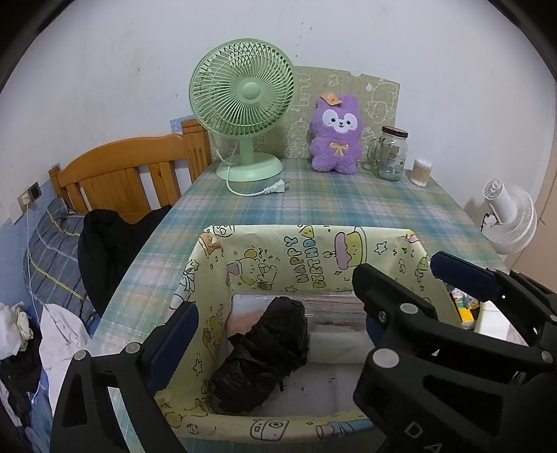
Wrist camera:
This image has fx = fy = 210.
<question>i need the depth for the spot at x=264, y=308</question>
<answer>219 mm.</answer>
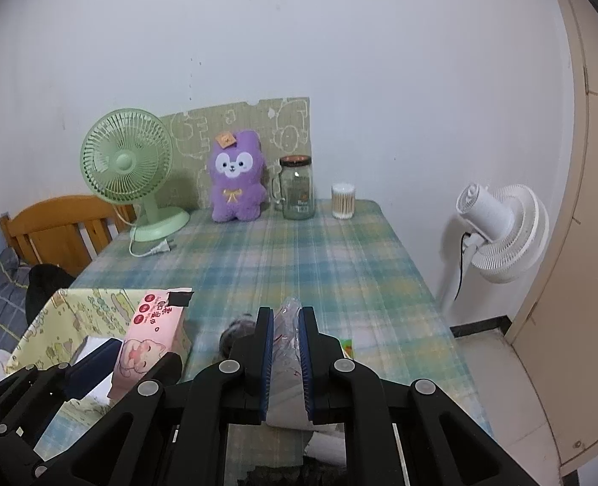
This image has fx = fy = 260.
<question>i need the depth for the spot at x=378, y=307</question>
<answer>356 mm.</answer>
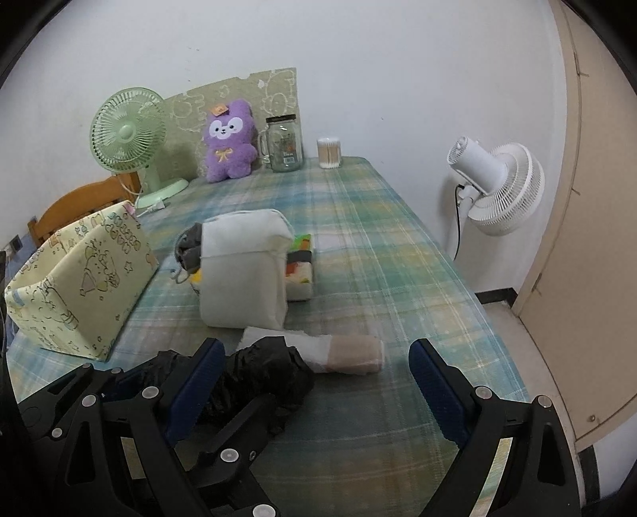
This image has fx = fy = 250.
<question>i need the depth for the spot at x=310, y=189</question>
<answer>428 mm.</answer>
